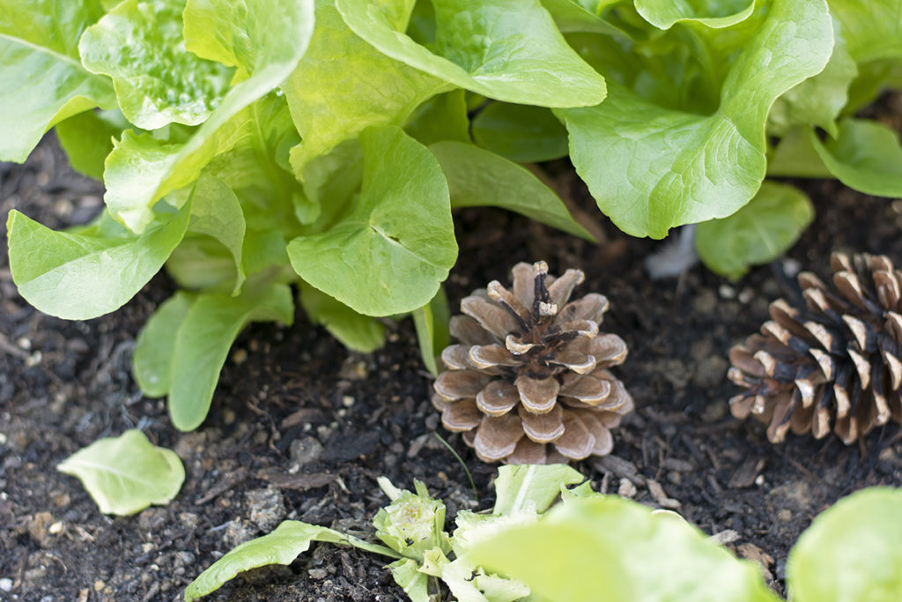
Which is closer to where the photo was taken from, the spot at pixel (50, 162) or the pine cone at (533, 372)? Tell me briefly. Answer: Closer: the pine cone at (533, 372)
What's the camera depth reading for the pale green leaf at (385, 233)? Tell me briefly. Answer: The camera is 15.1 inches from the pale green leaf at (385, 233).
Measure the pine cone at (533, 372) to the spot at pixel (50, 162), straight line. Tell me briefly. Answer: Close to 10.0 inches.
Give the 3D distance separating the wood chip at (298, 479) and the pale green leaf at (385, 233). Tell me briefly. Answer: ~3.7 inches
